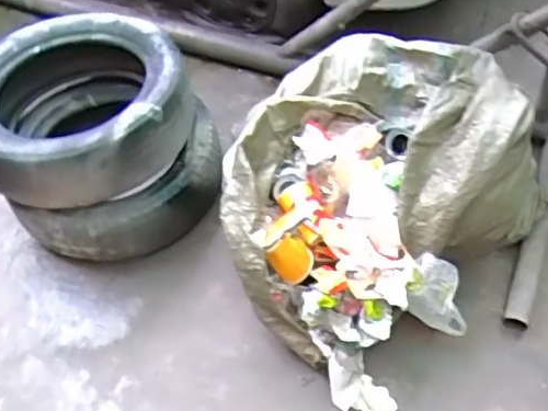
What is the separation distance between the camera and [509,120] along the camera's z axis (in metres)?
1.285

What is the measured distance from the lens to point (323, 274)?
1345 millimetres

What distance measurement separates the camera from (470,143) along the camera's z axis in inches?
51.75

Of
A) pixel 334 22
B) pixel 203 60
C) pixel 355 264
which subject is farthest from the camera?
pixel 203 60

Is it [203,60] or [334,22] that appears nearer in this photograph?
[334,22]

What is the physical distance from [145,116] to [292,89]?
359 mm

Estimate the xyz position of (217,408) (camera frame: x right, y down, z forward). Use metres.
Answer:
(-0.120, 0.437, 1.356)

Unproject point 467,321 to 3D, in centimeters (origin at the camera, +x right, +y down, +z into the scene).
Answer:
(44.0, 26.5, 137.9)

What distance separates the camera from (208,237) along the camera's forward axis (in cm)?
156.7

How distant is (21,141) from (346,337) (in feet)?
2.706

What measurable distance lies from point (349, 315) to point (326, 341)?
0.096 metres

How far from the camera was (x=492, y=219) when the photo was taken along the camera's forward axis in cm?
140.6

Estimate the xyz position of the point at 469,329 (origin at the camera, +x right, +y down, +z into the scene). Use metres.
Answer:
(0.444, 0.281, 1.374)

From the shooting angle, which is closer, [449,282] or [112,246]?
[449,282]

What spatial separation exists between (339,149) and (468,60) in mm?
381

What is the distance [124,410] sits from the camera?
139.1cm

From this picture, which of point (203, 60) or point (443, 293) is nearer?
point (443, 293)

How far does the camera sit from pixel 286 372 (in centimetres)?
138.4

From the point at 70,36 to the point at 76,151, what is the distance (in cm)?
45.4

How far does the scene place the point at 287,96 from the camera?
1448 mm

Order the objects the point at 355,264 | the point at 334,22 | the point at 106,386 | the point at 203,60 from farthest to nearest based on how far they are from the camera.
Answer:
the point at 203,60 → the point at 334,22 → the point at 106,386 → the point at 355,264

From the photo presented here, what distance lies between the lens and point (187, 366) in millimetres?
1435

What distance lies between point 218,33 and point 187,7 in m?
0.216
